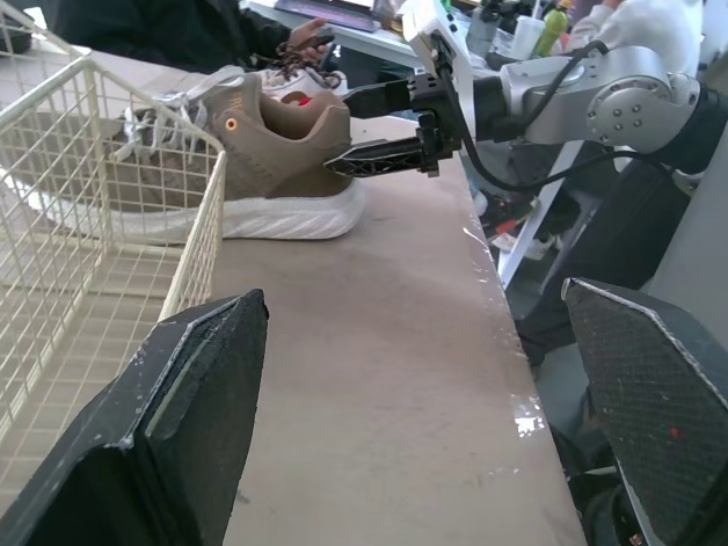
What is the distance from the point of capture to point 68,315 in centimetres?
28.1

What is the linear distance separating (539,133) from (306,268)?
20.4 centimetres

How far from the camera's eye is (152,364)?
0.066 meters

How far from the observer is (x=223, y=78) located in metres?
0.341

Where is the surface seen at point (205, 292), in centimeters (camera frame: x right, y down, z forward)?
(-10.2, 1.2, 29.6)

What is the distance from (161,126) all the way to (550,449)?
311 millimetres

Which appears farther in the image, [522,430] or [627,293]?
[522,430]

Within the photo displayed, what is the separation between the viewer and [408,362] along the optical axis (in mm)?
302

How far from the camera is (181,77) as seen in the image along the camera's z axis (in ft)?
2.115

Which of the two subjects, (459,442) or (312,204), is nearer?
(459,442)

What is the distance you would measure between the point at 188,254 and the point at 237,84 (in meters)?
0.182

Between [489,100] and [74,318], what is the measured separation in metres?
0.314

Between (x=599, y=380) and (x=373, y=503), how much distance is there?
169mm

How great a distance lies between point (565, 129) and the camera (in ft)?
1.095

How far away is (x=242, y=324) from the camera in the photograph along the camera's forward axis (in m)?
0.084

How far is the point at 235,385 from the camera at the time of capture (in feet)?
0.260

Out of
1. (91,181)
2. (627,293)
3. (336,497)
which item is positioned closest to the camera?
(627,293)

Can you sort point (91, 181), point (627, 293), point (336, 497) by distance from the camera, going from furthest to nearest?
point (91, 181), point (336, 497), point (627, 293)

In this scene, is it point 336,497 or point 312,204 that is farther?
point 312,204

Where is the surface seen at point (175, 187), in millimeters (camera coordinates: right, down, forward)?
(-132, -61, 321)

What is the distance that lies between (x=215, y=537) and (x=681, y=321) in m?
0.079

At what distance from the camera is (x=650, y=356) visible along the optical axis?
7.1 cm

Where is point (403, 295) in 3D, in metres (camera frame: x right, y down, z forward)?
(0.031, 0.017, 0.357)
